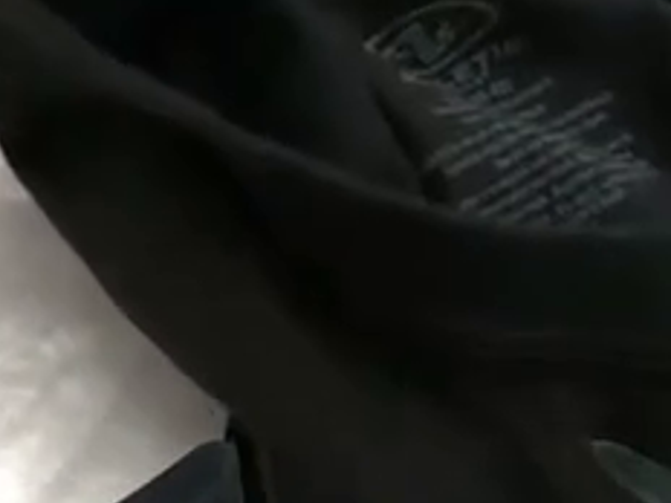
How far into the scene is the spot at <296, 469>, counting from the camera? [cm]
13.7 cm
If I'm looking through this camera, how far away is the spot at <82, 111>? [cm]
13.7 cm
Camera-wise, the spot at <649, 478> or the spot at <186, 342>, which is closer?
the spot at <649, 478>
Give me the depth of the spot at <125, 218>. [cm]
14.1 cm
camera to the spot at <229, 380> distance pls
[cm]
14.1 cm
